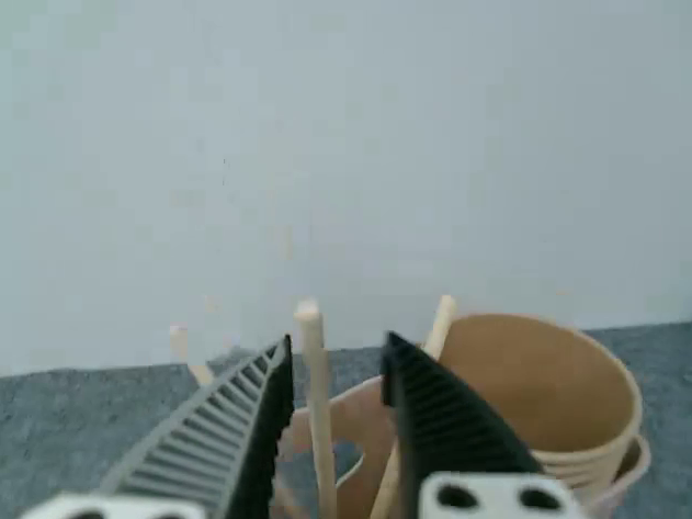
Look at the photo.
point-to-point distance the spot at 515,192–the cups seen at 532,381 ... 0.216 metres.
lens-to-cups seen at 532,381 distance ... 0.220 metres.
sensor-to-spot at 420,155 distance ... 0.366 metres.
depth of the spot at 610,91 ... 0.360 metres.
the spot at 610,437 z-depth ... 0.186 metres.
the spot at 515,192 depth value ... 0.399 metres.
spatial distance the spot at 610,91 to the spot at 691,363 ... 0.287 metres.
